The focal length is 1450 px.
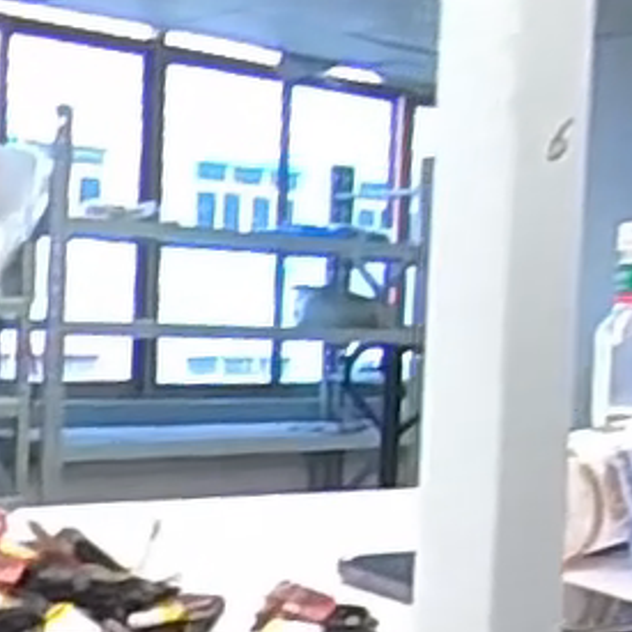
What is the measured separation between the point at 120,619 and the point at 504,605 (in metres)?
0.138

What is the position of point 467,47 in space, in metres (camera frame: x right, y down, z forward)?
(0.054, -0.096, 0.530)

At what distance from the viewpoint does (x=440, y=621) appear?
1.739 ft

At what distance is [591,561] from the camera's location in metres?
0.781

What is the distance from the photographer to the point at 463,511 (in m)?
0.524

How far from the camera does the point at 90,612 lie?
0.519 metres

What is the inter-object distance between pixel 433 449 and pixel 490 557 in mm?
47

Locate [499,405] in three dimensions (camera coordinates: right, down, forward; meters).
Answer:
(0.065, 0.032, 0.517)

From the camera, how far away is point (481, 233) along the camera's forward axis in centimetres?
52.4

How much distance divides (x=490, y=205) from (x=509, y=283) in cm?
2.9

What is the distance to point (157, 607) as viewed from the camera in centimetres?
52.7

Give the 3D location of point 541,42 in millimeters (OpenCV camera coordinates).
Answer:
(78, -94, 515)

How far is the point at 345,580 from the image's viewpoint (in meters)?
0.683

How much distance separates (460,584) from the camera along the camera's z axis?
0.524 m

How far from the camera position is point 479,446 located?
0.522 m
